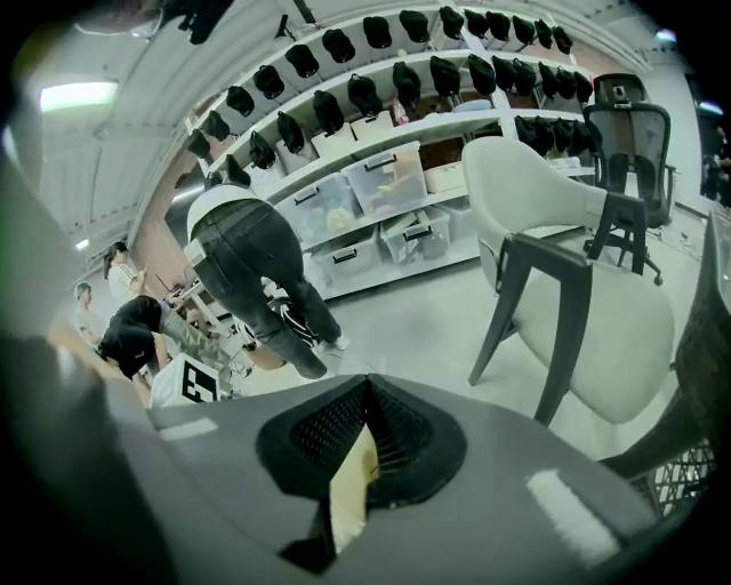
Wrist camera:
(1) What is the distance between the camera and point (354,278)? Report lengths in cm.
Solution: Somewhere near 126.8 centimetres.
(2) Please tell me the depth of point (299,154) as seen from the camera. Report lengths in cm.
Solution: Around 84.2 centimetres.
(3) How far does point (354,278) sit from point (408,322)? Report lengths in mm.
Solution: 516 millimetres or so.
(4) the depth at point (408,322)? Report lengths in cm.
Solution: It's 99.6 centimetres away.
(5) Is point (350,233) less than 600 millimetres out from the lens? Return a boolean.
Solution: false
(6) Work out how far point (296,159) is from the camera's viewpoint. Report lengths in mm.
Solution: 860 millimetres.
